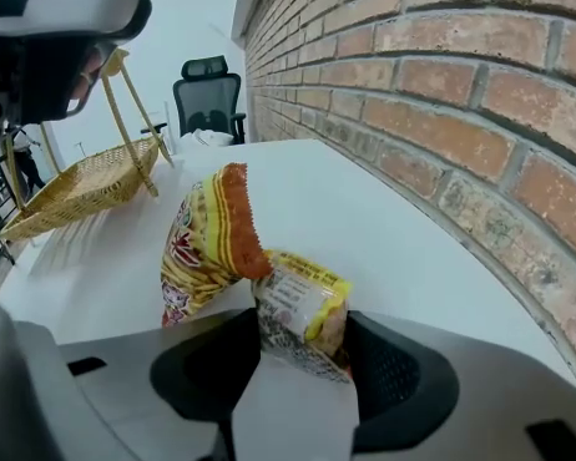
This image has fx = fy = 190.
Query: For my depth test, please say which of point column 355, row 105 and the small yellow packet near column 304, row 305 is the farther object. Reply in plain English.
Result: Farther: point column 355, row 105
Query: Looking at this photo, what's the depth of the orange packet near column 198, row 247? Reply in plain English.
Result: Estimated at 9.6 centimeters.
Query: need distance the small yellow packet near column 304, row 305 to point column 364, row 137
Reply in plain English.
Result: Approximately 30.7 centimeters.
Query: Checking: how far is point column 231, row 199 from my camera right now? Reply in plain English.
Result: Its depth is about 8.8 centimeters.
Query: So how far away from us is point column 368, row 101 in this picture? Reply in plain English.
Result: That's 25.1 centimeters.
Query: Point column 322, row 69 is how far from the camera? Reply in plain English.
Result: Approximately 34.9 centimeters.
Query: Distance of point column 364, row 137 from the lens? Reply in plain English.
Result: 28.6 centimeters from the camera.
